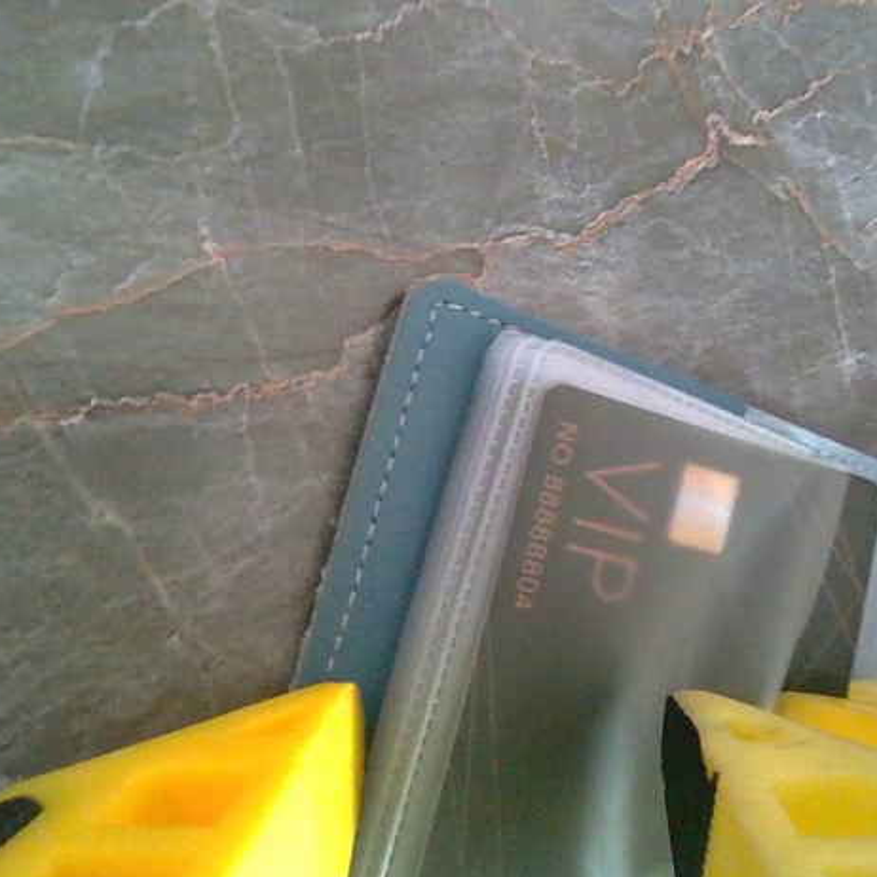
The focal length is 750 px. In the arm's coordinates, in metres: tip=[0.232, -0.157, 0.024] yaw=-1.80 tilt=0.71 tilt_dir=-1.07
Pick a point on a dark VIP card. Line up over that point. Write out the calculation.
Dark VIP card: pixel (669, 570)
Going straight down, the gripper lands at: (498, 723)
Offset right in the picture ≈ 0.025 m
Offset up in the picture ≈ 0.018 m
Picture right, in the arm's axes = (cos(yaw), sin(yaw)) = (cos(-1.80), sin(-1.80)) = (-0.227, -0.974)
Picture up, in the arm's axes = (-sin(yaw), cos(yaw)) = (0.974, -0.227)
Move = offset right × picture right + offset up × picture up = 0.025 × (-0.227, -0.974) + 0.018 × (0.974, -0.227) = (0.012, -0.028) m
Target = tip + move = (0.232, -0.157) + (0.012, -0.028) = (0.244, -0.185) m
Distance to move = √(0.012² + (-0.028)²) = 0.030 m
Lined up to begin with (within 0.02 m)? 0.030 ≥ 0.02, so no
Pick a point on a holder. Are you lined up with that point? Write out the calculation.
Holder: pixel (384, 513)
Going straight down, the gripper lands at: (498, 723)
Offset right in the picture ≈ -0.012 m
Offset up in the picture ≈ 0.027 m
Picture right, in the arm's axes = (cos(yaw), sin(yaw)) = (cos(-1.80), sin(-1.80)) = (-0.227, -0.974)
Picture up, in the arm's axes = (-sin(yaw), cos(yaw)) = (0.974, -0.227)
Move = offset right × picture right + offset up × picture up = -0.012 × (-0.227, -0.974) + 0.027 × (0.974, -0.227) = (0.029, 0.006) m
Target = tip + move = (0.232, -0.157) + (0.029, 0.006) = (0.261, -0.151) m
Distance to move = √(0.029² + 0.006²) = 0.030 m
Lined up (within 0.02 m)? 0.030 ≥ 0.02, so no
